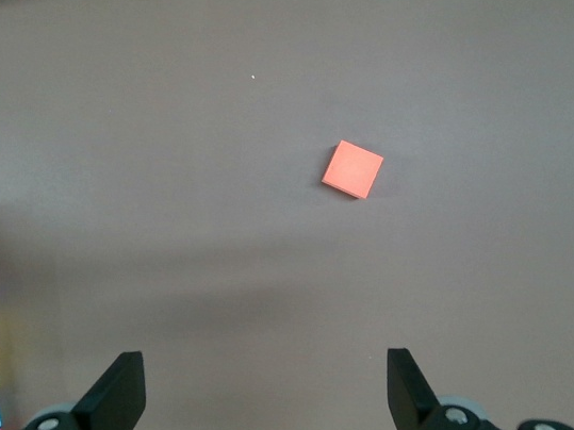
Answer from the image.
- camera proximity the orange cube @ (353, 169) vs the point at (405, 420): The point at (405, 420).
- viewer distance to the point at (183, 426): 638 mm.
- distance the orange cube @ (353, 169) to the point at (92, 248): 408 mm.
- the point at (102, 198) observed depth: 624 mm.
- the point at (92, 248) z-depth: 629 mm.
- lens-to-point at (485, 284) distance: 605 mm.
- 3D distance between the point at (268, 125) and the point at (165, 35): 204 mm.
